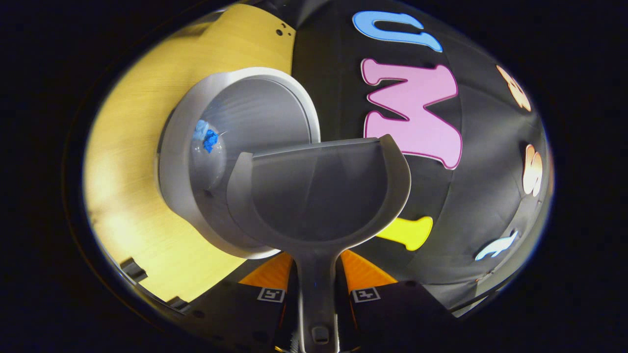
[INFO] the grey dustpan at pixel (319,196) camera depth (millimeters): 164
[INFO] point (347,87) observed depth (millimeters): 424
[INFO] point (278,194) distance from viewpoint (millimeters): 170
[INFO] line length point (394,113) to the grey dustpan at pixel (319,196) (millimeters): 383
